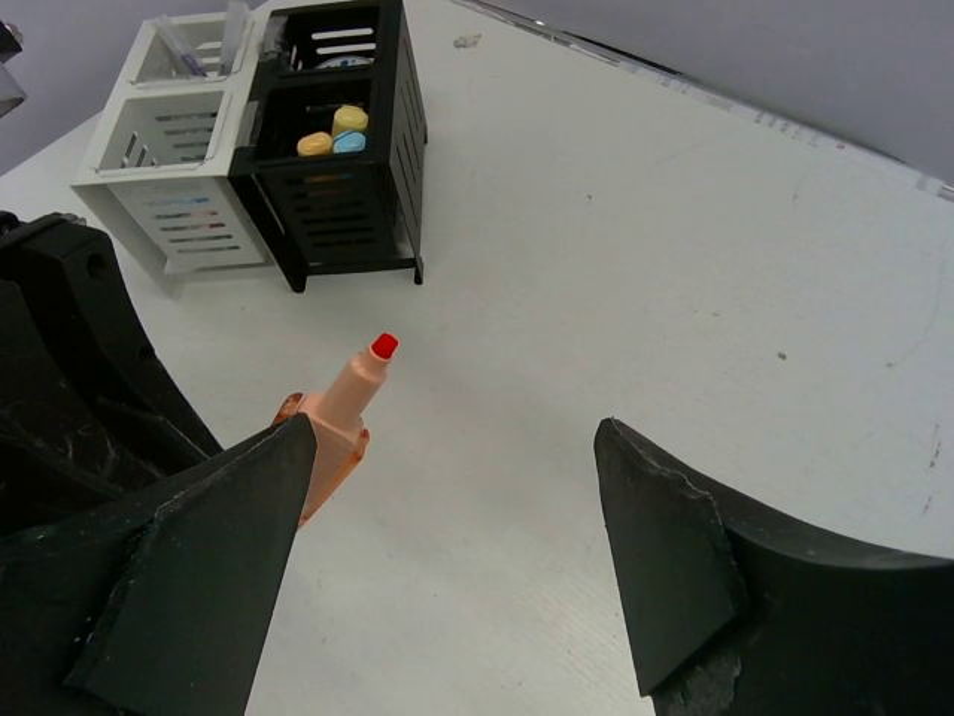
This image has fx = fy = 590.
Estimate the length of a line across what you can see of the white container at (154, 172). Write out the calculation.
Real size: about 18.1 cm
Edges: (168, 49), (172, 273)
Apparent size = sqrt((172 - 168)^2 + (273 - 49)^2) = 224 px
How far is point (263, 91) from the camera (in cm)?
41.2
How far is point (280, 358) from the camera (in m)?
0.459
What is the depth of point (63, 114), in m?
0.645
